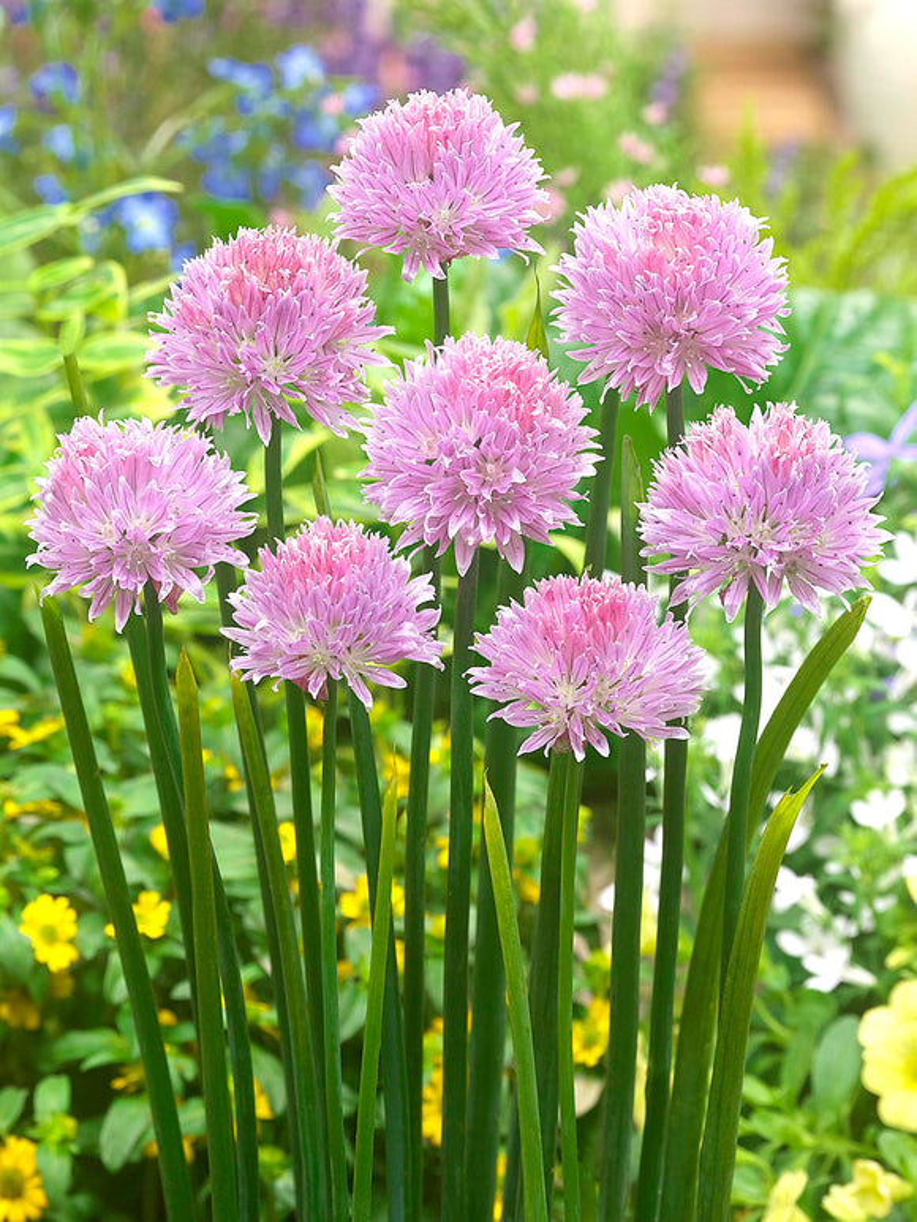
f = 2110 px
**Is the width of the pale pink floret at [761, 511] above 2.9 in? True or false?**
False.

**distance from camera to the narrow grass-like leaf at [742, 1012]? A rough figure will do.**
About 14 in.

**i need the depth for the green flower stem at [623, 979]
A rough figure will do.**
About 14 in.

